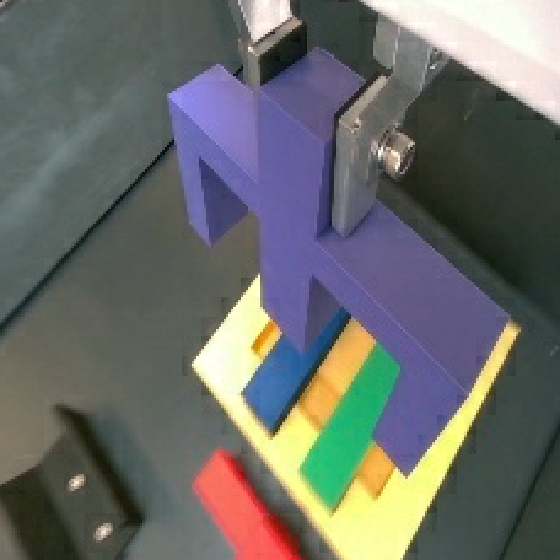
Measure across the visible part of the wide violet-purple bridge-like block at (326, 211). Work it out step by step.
Real size ≈ 14.6 cm
Opposite edges: (206, 71), (473, 383)
Apparent size = sqrt((473 - 206)^2 + (383 - 71)^2) = 411 px
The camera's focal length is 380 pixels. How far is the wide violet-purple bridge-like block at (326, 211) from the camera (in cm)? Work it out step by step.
Distance from the camera = focal length * real size / apparent size = 380 * 14.6 / 411 = 13.5 cm
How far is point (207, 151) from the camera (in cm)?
16.4
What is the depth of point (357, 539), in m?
0.324
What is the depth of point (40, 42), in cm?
46.6
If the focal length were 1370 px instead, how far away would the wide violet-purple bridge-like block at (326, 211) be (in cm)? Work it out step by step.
Distance from the camera = focal length * real size / apparent size = 1370 * 14.6 / 411 = 48.7 cm
